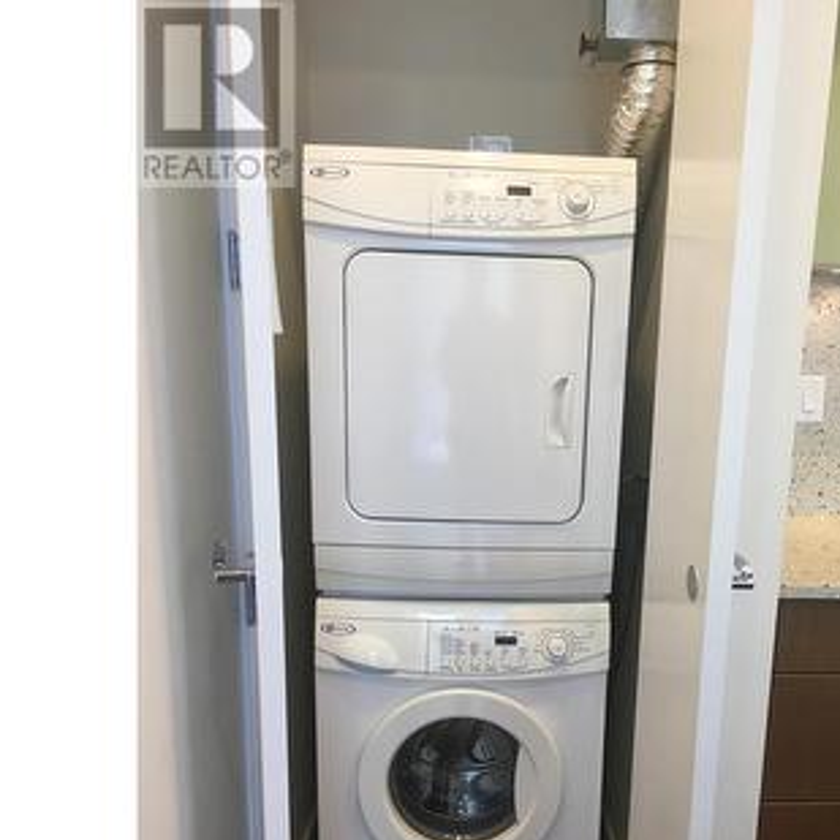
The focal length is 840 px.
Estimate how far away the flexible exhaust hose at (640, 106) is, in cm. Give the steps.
Edge pixels: (660, 44), (628, 158)
Actual size ~ 26.5 cm
Apparent size = sqrt((660 - 628)**2 + (158 - 44)**2) = 118 px
Distance = focal length * actual size / apparent size = 840 * 26.5 / 118 = 188.6 cm
